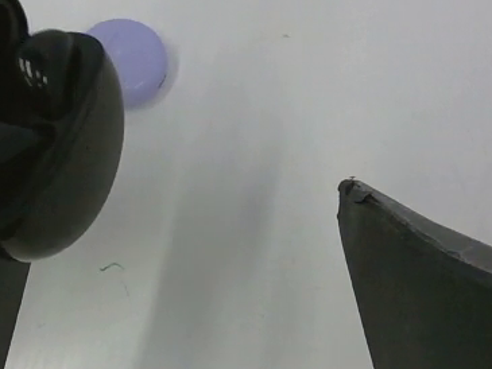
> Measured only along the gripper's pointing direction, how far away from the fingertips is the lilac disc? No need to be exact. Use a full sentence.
Along the tool axis, the lilac disc sits beyond the tool tip by 5 inches.
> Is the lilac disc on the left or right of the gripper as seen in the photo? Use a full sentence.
To center on the lilac disc, the arm must translate left.
